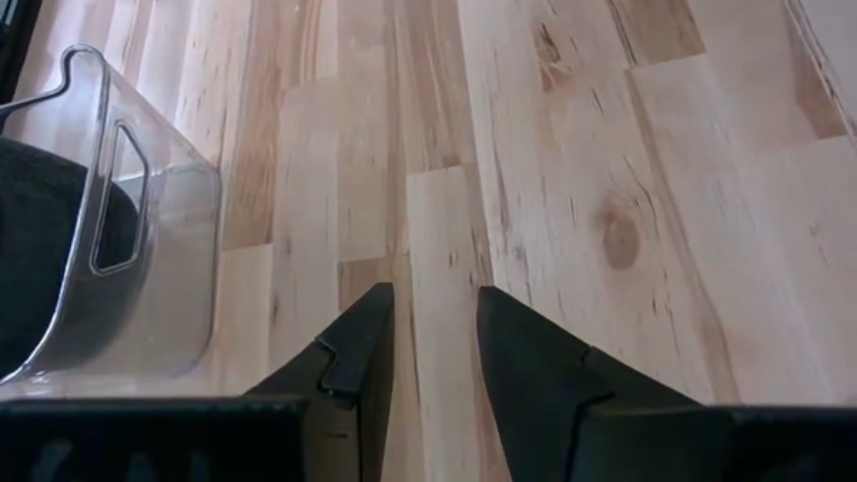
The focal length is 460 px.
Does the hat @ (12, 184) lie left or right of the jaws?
left
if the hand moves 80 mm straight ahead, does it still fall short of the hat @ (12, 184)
yes
